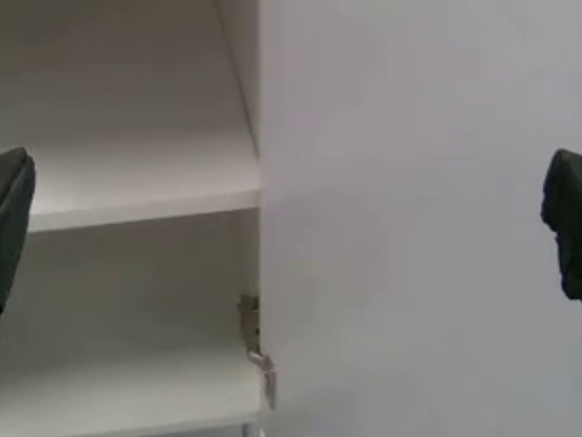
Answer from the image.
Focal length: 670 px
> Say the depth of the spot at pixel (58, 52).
It's 60 centimeters away.
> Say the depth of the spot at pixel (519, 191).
It's 19 centimeters away.
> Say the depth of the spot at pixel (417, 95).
It's 23 centimeters away.
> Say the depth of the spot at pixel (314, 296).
It's 41 centimeters away.
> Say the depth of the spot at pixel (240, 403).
It's 66 centimeters away.
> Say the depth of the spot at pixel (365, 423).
It's 36 centimeters away.
